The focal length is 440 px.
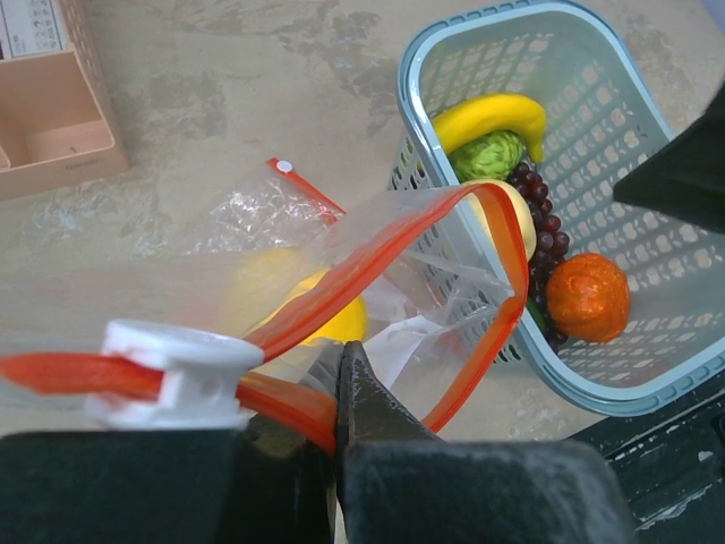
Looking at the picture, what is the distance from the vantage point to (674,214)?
10.51 inches

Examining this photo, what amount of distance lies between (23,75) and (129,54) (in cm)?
12.8

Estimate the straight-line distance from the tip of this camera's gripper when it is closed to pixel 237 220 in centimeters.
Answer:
31.4

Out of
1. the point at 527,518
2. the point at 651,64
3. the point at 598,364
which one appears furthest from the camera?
the point at 651,64

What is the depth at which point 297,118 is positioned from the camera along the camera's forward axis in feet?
1.546

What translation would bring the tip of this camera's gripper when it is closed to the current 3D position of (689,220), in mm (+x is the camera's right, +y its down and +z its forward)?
(200, -58, 112)

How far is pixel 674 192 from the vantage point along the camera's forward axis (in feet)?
0.856

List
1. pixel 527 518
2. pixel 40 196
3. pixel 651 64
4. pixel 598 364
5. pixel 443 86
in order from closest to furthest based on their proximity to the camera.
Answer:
1. pixel 527 518
2. pixel 598 364
3. pixel 443 86
4. pixel 40 196
5. pixel 651 64

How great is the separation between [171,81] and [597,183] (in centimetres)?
43.7

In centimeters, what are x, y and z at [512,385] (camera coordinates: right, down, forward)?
(14.2, 10.8, 43.2)

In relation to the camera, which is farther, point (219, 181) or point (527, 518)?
point (219, 181)

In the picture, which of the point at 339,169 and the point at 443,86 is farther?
the point at 339,169

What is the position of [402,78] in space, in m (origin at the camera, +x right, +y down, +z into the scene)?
(0.024, -0.135, 0.300)

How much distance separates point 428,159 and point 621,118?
0.188 m

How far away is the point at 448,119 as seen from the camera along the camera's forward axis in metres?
0.381

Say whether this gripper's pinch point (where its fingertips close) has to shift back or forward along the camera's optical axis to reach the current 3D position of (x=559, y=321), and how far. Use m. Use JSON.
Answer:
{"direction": "forward", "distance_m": 0.236}

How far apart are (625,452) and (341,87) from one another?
0.484 metres

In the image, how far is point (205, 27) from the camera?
482mm

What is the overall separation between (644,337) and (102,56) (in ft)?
1.889

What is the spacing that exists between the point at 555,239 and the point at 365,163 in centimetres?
20.7

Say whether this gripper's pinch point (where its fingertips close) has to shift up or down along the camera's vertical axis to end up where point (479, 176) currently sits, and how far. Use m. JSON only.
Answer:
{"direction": "up", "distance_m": 0.118}

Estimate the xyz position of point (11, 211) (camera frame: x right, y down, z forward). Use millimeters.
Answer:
(-322, -58, 394)

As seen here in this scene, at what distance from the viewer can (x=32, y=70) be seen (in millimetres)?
353

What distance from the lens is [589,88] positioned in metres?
0.375

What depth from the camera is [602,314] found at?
1.214ft

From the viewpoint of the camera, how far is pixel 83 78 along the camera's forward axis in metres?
0.375

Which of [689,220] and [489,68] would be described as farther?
[489,68]
